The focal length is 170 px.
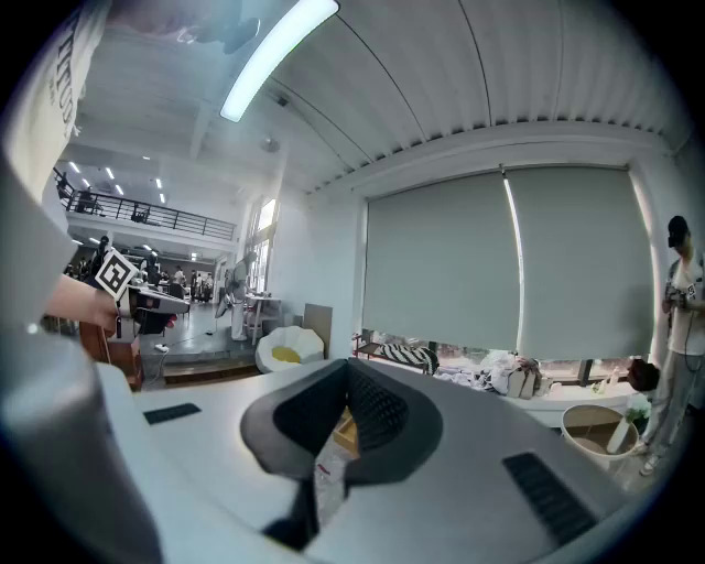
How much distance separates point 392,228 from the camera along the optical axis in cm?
200.8

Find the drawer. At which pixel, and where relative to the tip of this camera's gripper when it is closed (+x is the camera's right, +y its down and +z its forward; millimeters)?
[343, 431], offset (-36, 892, 726)

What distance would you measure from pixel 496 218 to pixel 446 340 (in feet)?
4.313

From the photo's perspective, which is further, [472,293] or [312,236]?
[312,236]

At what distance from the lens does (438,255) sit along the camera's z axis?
1630 mm

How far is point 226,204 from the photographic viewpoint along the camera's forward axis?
5606 mm

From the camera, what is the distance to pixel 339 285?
2219 millimetres

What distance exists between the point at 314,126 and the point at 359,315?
89.77 inches

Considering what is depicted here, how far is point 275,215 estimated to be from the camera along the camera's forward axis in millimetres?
4406

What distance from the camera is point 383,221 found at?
2.099 meters

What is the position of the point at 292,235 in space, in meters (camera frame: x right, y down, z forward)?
(-1.134, -0.884, 3.139)

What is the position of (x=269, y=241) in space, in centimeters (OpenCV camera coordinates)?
(-235.1, -111.4, 453.5)

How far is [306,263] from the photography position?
2.748 meters

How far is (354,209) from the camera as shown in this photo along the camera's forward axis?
2175 mm

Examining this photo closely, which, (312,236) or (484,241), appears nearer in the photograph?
(484,241)

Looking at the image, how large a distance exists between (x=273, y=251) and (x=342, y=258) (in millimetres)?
2194

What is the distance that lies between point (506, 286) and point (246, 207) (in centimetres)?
842.2
